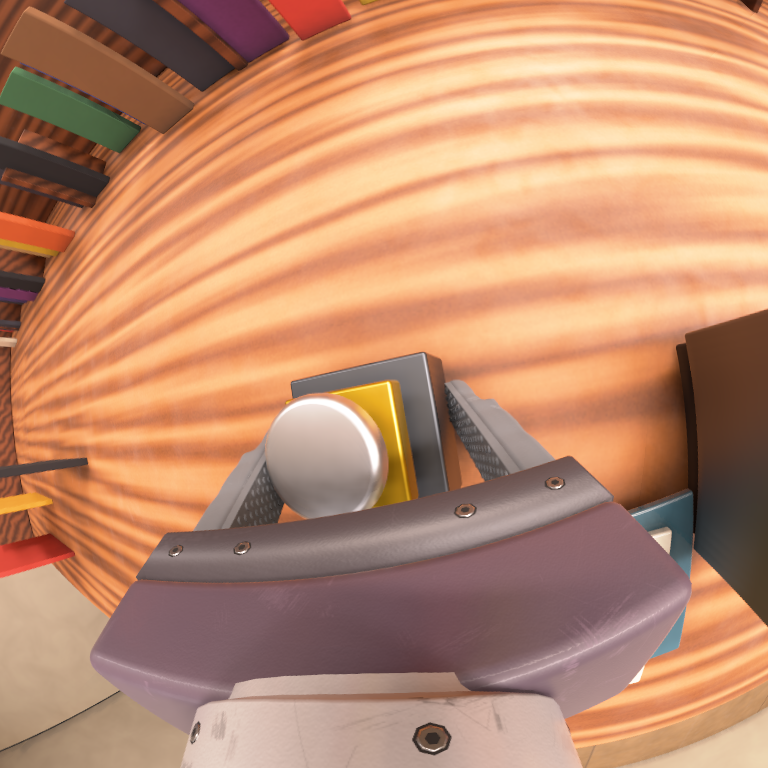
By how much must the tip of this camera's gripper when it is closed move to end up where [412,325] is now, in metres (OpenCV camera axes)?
(0.025, -0.057, 0.023)

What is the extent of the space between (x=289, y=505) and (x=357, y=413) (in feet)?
0.165

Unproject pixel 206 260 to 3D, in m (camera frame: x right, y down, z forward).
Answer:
(-0.169, -0.117, 0.275)

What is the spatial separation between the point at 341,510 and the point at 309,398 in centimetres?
4.5

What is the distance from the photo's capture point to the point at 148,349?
30.8 centimetres

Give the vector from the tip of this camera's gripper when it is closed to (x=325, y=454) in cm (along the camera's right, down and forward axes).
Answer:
(-1.4, 0.6, -6.1)

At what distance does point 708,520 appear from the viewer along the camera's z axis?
0.111 metres

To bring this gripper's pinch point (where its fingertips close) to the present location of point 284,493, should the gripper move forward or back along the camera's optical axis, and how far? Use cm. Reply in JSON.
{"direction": "back", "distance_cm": 5.4}

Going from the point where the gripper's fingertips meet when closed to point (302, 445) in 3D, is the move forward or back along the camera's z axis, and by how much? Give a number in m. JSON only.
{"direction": "back", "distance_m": 0.058}

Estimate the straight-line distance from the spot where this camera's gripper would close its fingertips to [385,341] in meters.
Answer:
0.057

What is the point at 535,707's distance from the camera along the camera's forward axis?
0.084 ft

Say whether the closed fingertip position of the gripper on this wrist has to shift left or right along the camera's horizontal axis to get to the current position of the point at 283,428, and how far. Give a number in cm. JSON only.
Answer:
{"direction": "left", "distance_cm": 3.3}

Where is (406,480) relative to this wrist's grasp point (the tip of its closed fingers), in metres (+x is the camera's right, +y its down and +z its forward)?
(0.017, 0.021, -0.046)

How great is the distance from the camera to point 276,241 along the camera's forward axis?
0.245 m

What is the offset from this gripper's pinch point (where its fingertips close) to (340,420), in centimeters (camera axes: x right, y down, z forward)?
(-0.8, -0.7, -6.3)

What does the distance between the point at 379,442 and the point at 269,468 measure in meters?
0.050

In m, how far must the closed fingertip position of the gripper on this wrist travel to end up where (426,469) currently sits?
0.043

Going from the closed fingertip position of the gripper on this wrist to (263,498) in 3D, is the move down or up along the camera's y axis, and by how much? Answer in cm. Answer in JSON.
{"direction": "down", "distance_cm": 2.5}

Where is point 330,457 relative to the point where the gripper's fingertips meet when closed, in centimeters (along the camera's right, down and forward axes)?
(-1.2, 0.7, -6.2)

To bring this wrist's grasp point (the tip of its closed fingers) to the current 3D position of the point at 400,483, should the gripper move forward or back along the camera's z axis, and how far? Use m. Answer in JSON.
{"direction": "back", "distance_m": 0.046}
